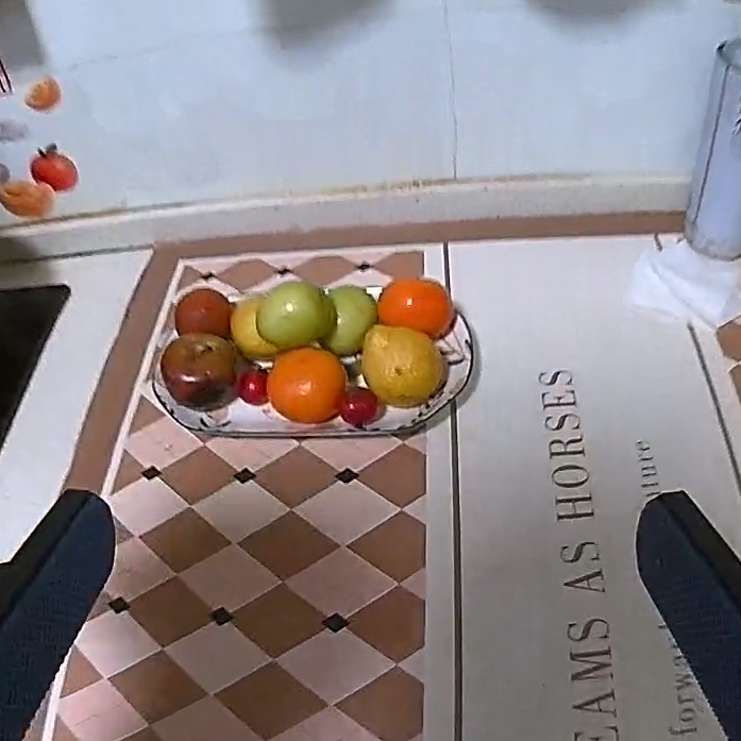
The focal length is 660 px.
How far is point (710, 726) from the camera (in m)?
0.32
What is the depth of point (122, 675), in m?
0.39
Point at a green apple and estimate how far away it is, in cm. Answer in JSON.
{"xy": [356, 310], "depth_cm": 54.4}
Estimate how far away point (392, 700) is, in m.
0.37
